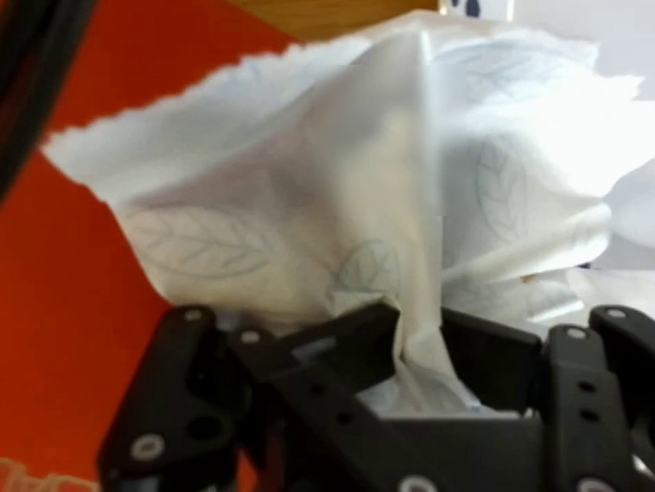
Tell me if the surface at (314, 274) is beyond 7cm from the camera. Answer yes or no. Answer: yes
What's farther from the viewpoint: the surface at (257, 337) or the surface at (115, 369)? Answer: The surface at (115, 369) is farther.
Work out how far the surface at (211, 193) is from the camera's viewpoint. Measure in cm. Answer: The surface at (211, 193) sits about 14cm away.
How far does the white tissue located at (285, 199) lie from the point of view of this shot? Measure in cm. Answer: 15cm.
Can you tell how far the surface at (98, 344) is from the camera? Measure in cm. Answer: Close to 14cm.
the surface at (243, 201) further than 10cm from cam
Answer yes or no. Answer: yes
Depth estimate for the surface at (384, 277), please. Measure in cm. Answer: Depth: 14cm.
